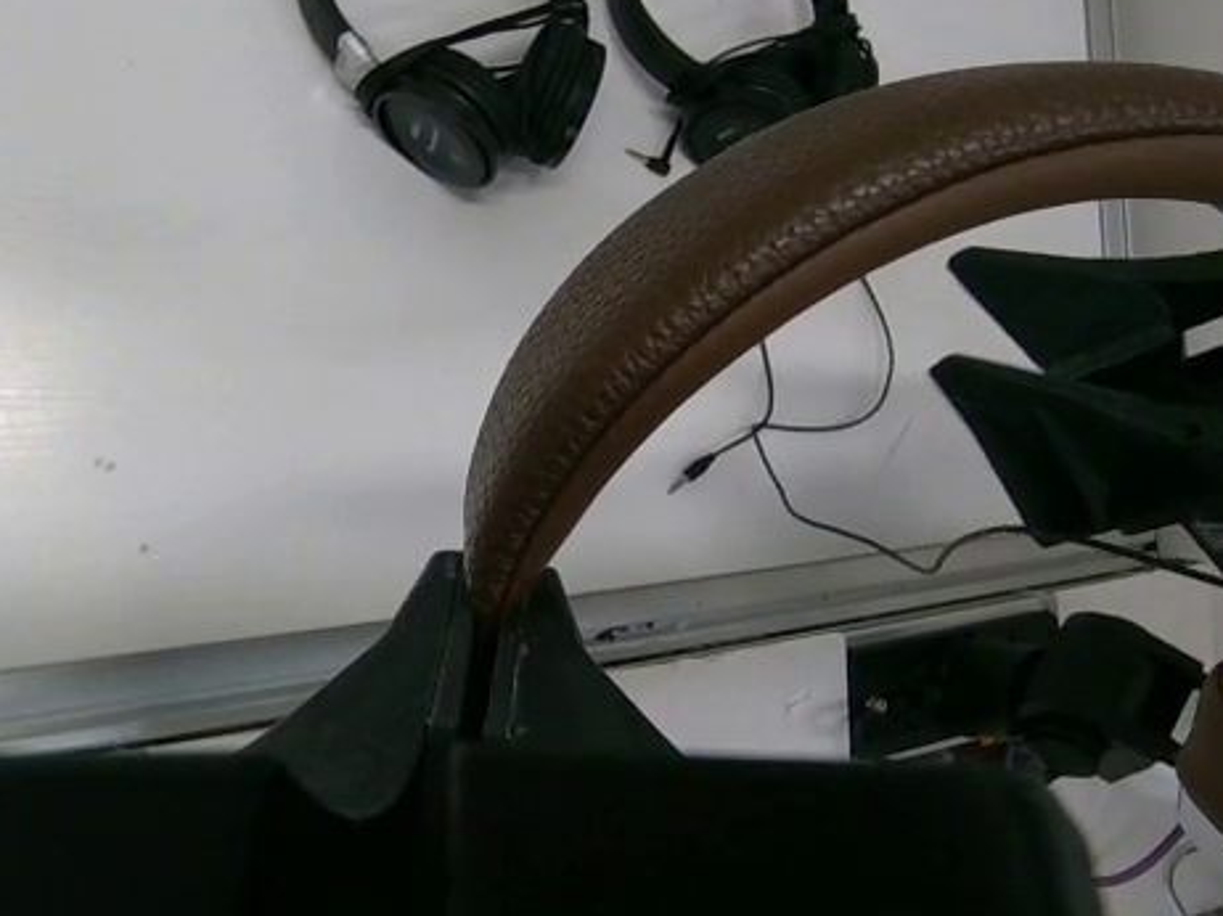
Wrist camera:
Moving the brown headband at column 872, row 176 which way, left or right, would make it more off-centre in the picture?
Right

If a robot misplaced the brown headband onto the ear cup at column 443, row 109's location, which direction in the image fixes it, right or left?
Right

